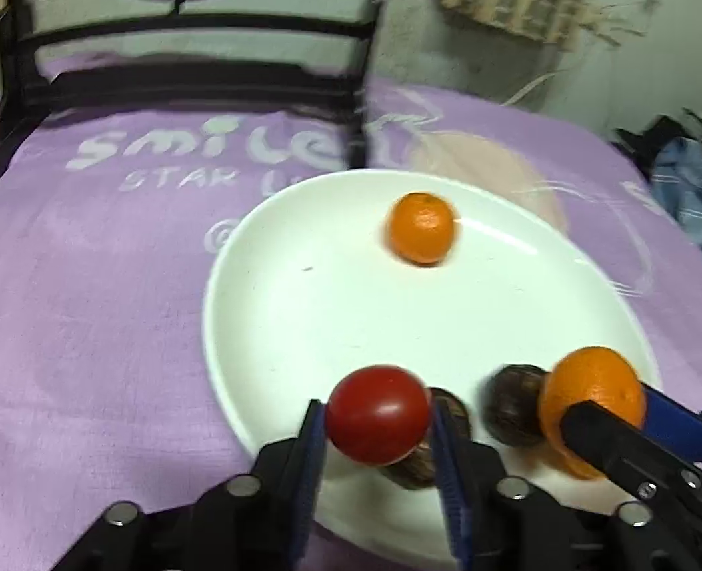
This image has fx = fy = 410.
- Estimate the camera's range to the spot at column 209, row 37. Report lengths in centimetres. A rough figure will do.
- 79cm.
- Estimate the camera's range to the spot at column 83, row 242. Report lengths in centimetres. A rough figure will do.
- 22cm.
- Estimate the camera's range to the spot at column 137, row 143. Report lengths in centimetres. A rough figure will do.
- 30cm.
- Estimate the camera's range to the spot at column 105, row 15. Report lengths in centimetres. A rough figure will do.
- 68cm.
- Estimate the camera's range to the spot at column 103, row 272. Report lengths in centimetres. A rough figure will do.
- 21cm.
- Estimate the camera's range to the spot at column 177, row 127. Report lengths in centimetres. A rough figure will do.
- 33cm.
